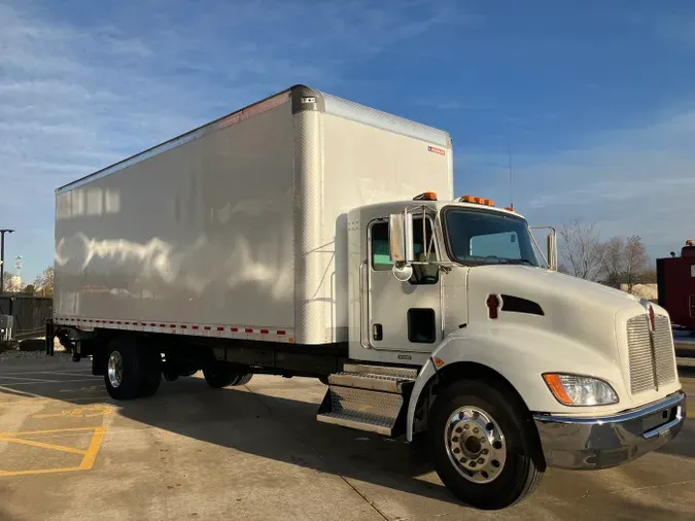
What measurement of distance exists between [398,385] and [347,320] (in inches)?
44.4

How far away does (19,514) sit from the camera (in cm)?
458

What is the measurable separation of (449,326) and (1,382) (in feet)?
35.5

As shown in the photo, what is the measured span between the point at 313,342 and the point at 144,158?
457cm

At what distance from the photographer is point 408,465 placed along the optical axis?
580cm

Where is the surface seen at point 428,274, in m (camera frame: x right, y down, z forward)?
(0.74, 0.13, 5.31)

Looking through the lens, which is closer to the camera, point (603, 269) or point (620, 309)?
point (620, 309)

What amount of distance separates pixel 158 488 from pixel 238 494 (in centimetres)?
77

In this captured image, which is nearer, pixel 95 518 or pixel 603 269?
pixel 95 518

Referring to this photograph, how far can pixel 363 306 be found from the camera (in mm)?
5789

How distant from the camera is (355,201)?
616 cm

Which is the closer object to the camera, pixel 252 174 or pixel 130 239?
pixel 252 174

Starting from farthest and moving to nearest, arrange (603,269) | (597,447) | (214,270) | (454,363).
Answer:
(603,269), (214,270), (454,363), (597,447)

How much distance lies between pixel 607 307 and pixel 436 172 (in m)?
3.26

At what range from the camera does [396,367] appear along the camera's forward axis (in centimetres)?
555

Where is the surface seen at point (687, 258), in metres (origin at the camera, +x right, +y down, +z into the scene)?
(7.84, -0.04, 13.54)

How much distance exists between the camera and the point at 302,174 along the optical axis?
591 centimetres

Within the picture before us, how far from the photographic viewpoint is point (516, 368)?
4.31 m

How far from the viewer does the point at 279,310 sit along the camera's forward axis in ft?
20.2

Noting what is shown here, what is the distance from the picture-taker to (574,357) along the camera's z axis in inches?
166

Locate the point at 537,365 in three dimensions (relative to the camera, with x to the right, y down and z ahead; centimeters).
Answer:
(138, 76, 425)

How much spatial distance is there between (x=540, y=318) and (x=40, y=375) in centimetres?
1228

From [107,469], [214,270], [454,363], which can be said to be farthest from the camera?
[214,270]
